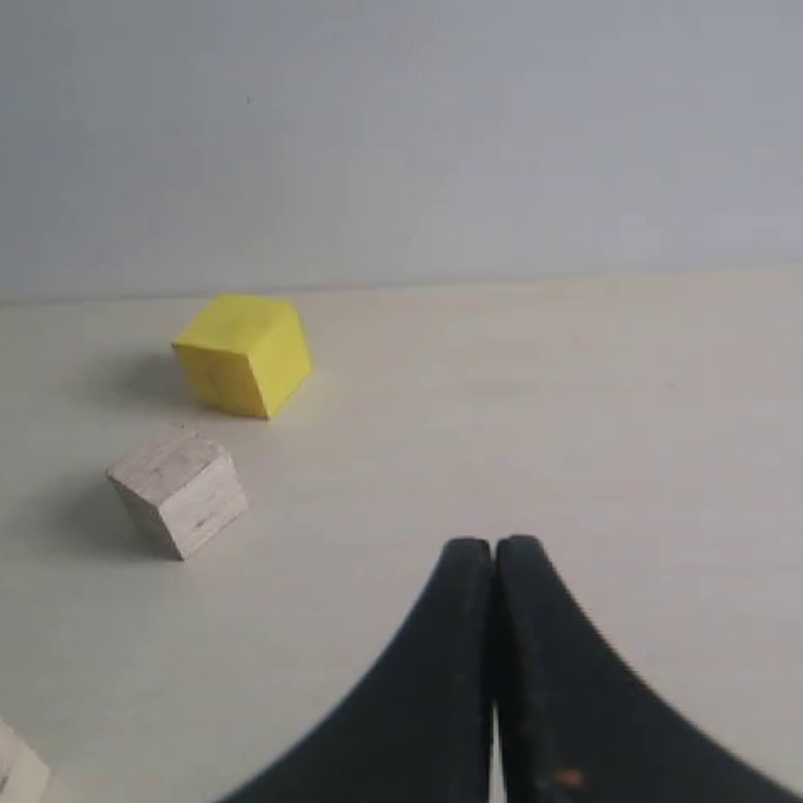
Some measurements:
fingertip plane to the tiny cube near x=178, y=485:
12 in
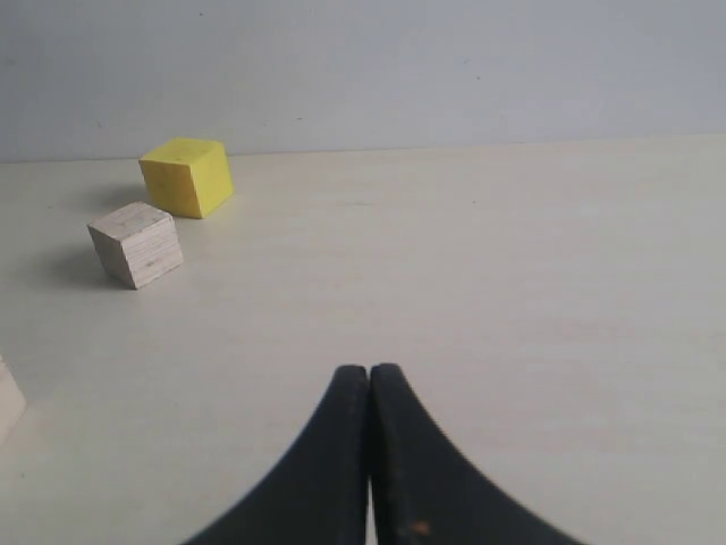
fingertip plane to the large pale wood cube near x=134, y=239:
13 in
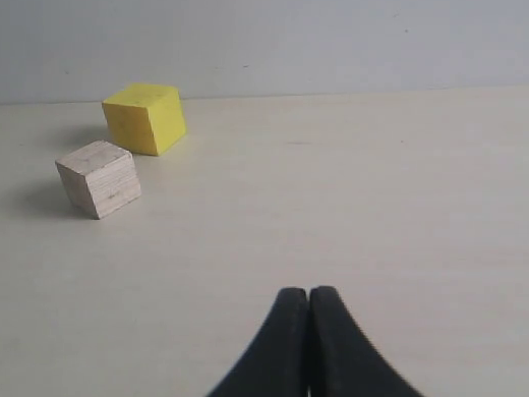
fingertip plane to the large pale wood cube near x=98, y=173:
13 in
